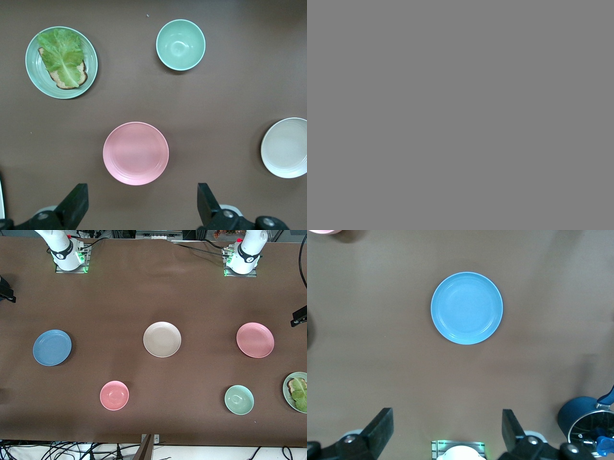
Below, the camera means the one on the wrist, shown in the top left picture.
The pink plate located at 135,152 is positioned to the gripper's left.
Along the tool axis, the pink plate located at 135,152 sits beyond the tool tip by 0.414 metres.
